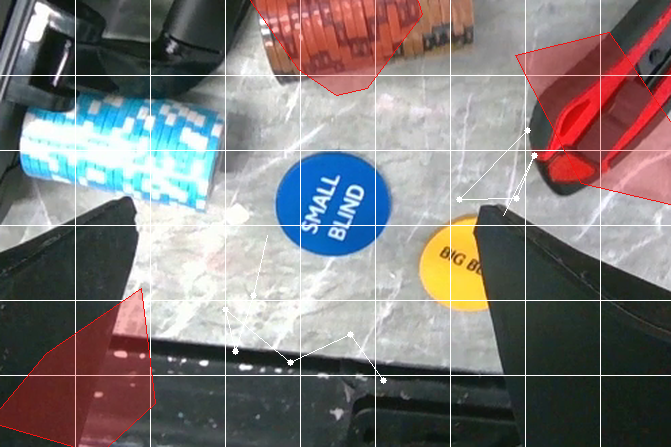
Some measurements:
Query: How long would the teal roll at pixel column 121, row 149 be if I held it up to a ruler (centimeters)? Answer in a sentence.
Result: It's 6.8 cm long.
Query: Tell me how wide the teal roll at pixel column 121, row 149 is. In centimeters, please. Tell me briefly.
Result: Close to 3.5 cm.
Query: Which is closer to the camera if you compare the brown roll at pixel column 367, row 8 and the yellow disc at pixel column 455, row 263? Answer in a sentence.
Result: That would be the brown roll.
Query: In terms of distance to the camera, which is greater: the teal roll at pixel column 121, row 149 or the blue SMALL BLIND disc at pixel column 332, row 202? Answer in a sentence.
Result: The blue SMALL BLIND disc lies farther out.
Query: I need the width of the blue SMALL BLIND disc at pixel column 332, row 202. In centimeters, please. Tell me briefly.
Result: roughly 5.0 cm
